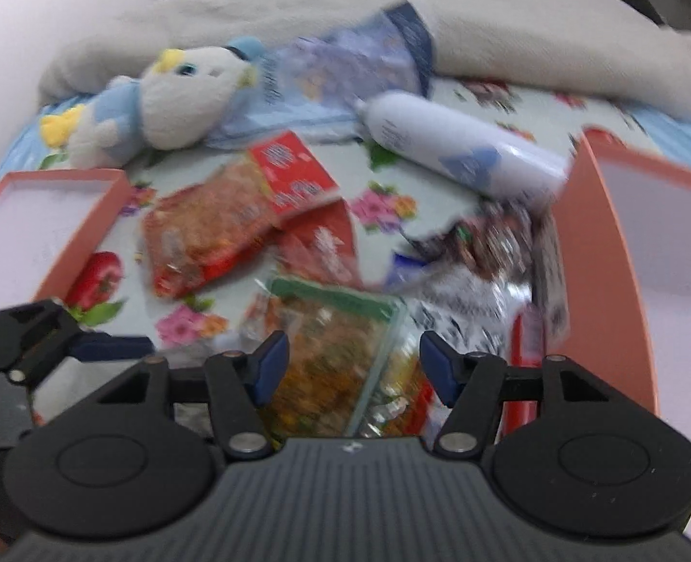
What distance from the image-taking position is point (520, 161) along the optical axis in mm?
243

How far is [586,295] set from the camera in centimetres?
14.2

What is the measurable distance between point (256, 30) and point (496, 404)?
529 millimetres

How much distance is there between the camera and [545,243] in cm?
21.6

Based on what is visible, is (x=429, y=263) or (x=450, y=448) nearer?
(x=450, y=448)

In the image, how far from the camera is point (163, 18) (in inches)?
17.87

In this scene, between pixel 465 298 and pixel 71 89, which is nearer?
pixel 465 298

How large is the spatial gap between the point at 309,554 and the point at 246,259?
0.233 metres

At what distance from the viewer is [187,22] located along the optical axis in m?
0.443

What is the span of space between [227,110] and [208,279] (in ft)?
0.620

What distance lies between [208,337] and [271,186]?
0.393 feet

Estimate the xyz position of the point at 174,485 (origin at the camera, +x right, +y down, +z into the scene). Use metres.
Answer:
(-0.026, 0.032, 0.045)

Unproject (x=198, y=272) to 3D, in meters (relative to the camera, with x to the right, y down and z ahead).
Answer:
(-0.107, -0.005, 0.246)

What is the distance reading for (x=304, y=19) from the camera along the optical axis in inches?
15.78

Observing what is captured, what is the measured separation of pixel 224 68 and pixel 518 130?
1.085ft

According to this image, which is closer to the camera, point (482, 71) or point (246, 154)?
point (246, 154)

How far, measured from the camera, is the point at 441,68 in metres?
0.411

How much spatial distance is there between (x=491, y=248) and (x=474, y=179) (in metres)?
0.073

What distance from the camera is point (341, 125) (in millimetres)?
344

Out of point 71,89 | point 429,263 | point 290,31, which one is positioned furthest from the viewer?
point 71,89

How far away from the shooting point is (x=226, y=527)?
0.039 m

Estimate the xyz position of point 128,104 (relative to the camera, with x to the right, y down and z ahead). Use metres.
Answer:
(-0.235, -0.183, 0.299)

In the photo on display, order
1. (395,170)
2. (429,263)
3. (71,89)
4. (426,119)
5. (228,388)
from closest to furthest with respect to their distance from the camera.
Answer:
(228,388) < (429,263) < (426,119) < (395,170) < (71,89)
